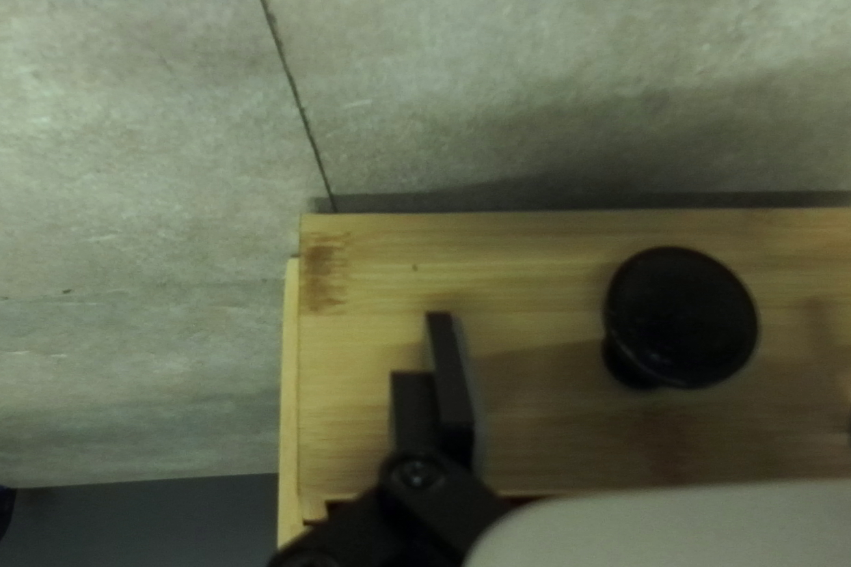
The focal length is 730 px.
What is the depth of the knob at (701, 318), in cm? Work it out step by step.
Actual size: about 3.4 cm
Edge pixels: (603, 318), (758, 318)
Apparent size = 758 - 603 = 155 px
Depth = focal length * actual size / apparent size = 730 * 3.4 / 155 = 16.0 cm
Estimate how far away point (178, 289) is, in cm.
23.7
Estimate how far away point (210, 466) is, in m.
0.490
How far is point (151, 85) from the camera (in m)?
0.150
